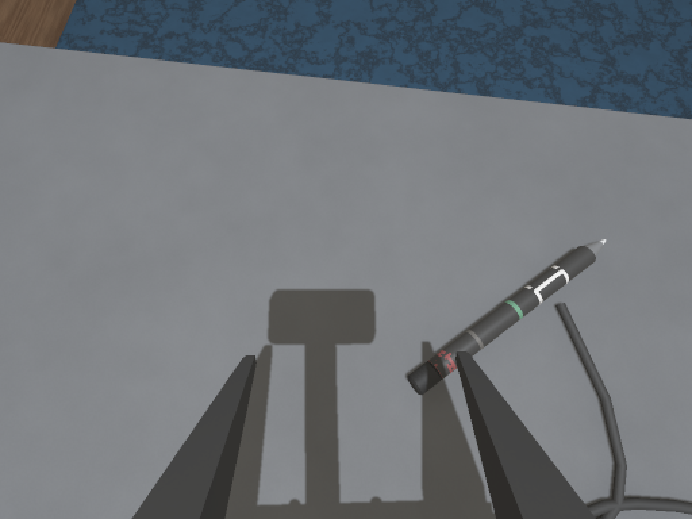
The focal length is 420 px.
### How do I reposition the tool tip sideways and up or down so it's aimed at point 541,198 (inches)?
4.2 inches to the right / 0.7 inches up.

### Left or right of the gripper: the pen?
Right.

### find the forward offset of point 284,329 from the fingertips along the tool axis
Report lengths in inches.
1.9 inches.

### Relative to the gripper, how far over to the left or right is point 284,329 (inches)?
1.4 inches to the left.

### Relative to the hand, does point 491,304 fall on the left or right?
Right.

### Estimate the camera's range to point 491,304. Report lengths in inches.
8.4 inches.

### Estimate how far from the lens the pen is. Report lengths in inches.
7.9 inches.

